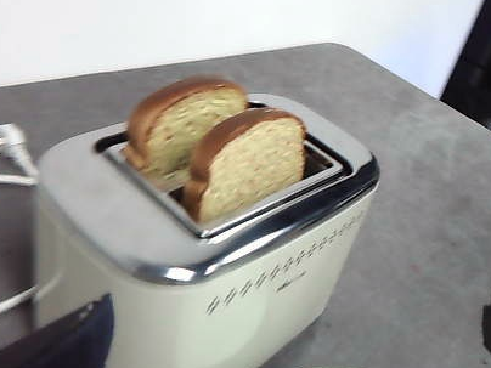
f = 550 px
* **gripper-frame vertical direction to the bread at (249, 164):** down
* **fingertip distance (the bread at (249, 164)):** 25.6 cm
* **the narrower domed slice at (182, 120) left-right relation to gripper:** left
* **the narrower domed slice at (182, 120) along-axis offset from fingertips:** 27.2 cm
